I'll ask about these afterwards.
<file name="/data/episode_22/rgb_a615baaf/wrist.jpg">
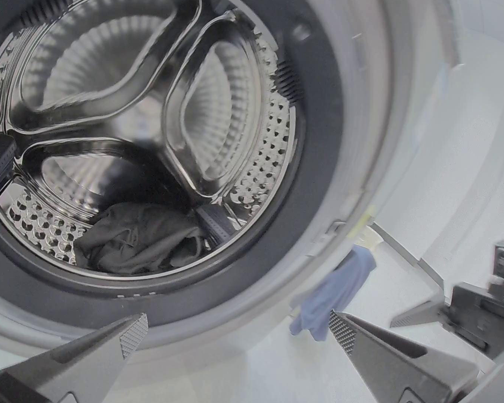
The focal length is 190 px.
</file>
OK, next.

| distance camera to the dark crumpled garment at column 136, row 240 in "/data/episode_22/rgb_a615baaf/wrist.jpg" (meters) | 0.218 |
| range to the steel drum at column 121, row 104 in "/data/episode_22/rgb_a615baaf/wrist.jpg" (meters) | 0.258 |
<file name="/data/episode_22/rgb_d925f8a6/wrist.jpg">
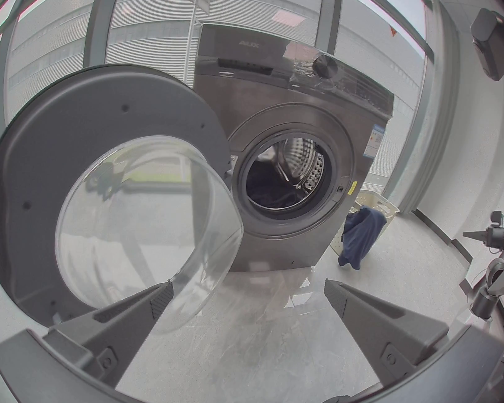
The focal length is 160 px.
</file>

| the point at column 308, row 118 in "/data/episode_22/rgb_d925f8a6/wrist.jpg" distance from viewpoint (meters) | 0.376 |
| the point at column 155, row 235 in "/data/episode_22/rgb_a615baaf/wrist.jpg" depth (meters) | 0.220 |
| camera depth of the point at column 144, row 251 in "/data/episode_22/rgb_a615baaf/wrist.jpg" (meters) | 0.206 |
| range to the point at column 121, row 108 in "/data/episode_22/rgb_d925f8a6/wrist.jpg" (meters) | 0.113 |
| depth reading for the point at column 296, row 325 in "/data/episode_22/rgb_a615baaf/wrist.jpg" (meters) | 0.514 |
